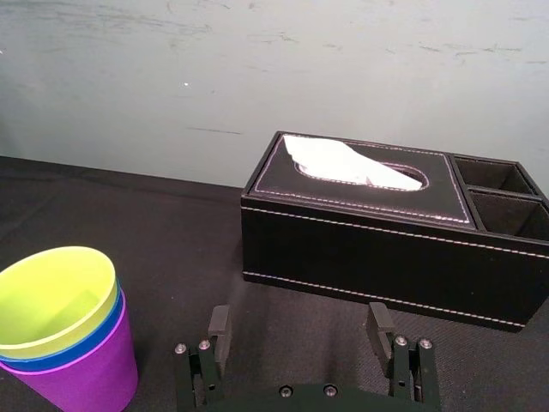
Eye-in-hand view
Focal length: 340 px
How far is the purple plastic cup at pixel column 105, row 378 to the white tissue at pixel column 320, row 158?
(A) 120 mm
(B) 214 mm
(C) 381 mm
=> B
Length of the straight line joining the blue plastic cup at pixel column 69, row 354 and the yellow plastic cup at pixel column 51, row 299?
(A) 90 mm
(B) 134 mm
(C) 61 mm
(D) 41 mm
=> C
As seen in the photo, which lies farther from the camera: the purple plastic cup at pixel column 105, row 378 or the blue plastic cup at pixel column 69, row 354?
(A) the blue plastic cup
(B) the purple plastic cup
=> B
